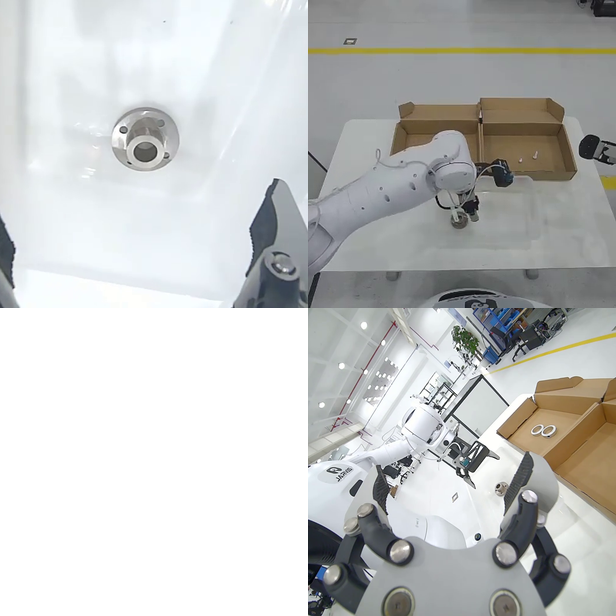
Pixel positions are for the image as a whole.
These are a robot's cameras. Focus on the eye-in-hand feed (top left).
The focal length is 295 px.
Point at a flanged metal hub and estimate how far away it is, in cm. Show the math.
Pixel: (144, 138)
Opposite edges: (110, 139), (179, 139)
Size in the image = 179 - 110 = 69 px
Physical size ~ 5.6 cm
Distance = focal length * physical size / size in the image = 295 * 5.6 / 69 = 23.9 cm
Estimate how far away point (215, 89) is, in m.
0.225
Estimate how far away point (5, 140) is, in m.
0.254
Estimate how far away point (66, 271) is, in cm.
34.5
